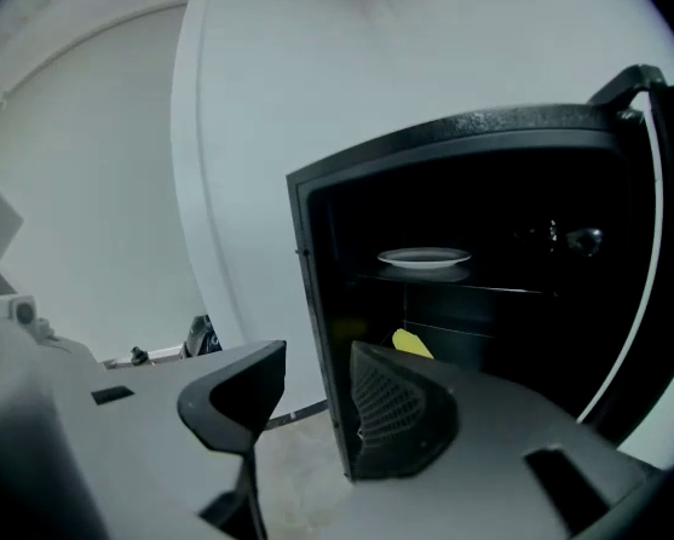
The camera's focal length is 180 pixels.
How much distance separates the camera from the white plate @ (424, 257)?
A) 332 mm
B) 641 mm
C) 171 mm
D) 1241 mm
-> A) 332 mm
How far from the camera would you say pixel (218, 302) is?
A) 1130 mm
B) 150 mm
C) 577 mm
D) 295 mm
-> C) 577 mm
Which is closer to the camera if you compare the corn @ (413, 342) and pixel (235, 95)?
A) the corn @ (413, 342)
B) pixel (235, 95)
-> A) the corn @ (413, 342)
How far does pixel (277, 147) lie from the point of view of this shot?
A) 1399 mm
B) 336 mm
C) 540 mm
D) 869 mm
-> C) 540 mm
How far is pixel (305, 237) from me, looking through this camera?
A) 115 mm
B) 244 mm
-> B) 244 mm
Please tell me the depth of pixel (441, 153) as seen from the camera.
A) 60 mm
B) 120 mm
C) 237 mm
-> B) 120 mm
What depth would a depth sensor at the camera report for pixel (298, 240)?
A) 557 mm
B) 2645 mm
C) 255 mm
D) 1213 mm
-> C) 255 mm
